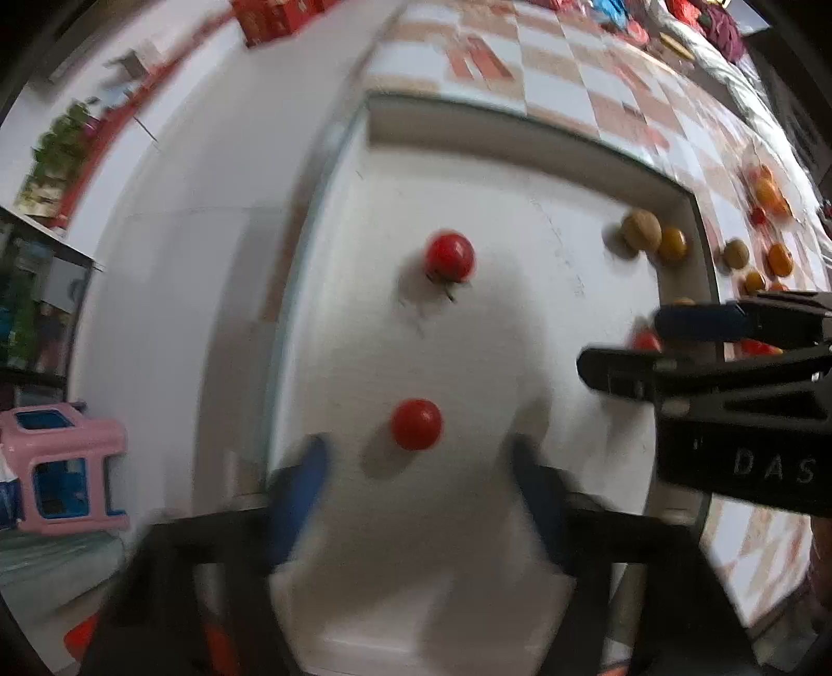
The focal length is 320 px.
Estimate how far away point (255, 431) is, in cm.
13.4
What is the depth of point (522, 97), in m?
0.18
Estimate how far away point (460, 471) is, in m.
0.13
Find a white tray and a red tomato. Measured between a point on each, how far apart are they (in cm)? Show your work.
White tray: pixel (420, 569), depth ≈ 12.3 cm
Red tomato: pixel (417, 418), depth ≈ 11.4 cm
Difference in the image plane ≈ 7.5 cm
Depth difference = 12.3 - 11.4 = 0.9 cm
Distance = √(difference in the image plane² + depth difference²) = √(7.5² + 0.9²) = 7.6 cm
